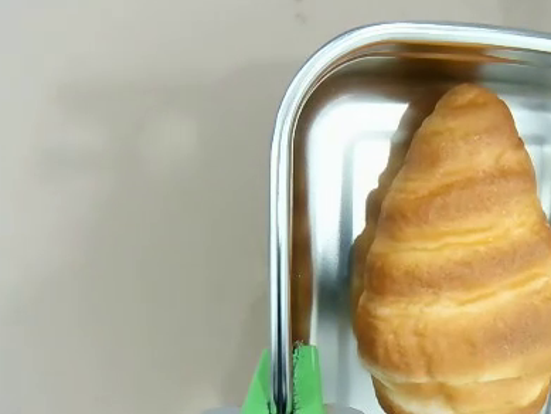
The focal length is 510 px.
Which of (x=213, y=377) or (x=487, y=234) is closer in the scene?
(x=487, y=234)

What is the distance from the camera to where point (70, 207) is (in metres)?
0.256

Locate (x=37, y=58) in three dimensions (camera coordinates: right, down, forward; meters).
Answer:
(-0.127, -0.079, 0.246)

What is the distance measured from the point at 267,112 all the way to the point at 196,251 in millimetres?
79

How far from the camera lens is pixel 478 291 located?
15.9 centimetres

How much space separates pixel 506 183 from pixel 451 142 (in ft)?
0.078

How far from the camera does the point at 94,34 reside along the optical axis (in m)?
0.246

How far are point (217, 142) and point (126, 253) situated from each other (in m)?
0.074

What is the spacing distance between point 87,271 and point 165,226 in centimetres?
5.0

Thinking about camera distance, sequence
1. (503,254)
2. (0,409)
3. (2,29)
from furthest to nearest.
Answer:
1. (0,409)
2. (2,29)
3. (503,254)

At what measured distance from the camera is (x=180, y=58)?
250 mm

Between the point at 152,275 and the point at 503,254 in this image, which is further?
the point at 152,275

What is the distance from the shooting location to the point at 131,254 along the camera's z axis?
0.261 m

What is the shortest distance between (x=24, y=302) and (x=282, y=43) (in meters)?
0.196

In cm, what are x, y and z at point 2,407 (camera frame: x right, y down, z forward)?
(-17.1, 11.9, 26.9)

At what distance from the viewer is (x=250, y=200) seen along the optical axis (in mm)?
260

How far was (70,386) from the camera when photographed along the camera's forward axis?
26.8 cm

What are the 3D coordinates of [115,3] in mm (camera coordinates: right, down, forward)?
(-84, -106, 245)

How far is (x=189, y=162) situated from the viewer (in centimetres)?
25.6

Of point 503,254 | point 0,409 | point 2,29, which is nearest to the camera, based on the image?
point 503,254

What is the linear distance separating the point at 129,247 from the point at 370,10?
17.4cm

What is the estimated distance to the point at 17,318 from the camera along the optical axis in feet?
0.859
